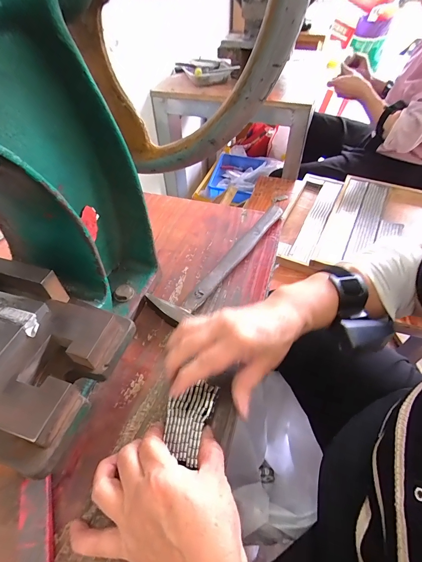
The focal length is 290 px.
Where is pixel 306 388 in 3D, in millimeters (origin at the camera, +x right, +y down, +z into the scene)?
(189, 213, 579)

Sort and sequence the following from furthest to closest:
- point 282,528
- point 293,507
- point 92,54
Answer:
1. point 293,507
2. point 282,528
3. point 92,54

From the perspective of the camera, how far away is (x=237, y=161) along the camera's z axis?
1532 millimetres

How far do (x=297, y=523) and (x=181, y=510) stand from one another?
417 millimetres

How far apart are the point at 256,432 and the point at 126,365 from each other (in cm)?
58.0

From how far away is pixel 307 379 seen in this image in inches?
22.91

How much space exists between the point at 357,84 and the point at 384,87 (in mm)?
134

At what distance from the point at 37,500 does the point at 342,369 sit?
0.514 m

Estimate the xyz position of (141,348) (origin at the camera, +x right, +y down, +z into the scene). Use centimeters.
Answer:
(-8.2, 7.9, 34.3)

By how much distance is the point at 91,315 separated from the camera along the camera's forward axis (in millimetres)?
254

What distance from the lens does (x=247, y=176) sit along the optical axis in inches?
49.17

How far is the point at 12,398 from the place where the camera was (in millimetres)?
205

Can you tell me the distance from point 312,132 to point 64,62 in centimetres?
119.7

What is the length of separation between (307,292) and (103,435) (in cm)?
25.1

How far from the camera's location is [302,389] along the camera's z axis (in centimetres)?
58.0

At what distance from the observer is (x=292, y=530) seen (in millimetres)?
489

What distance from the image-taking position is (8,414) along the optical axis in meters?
0.199

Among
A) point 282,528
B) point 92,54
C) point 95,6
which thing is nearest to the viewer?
point 95,6

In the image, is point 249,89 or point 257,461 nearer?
point 249,89

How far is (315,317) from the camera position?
29.6cm

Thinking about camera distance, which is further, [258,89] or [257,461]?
[257,461]

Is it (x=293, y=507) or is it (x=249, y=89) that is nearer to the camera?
(x=249, y=89)

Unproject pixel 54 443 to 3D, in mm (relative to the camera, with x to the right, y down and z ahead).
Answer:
(-110, 115, 206)
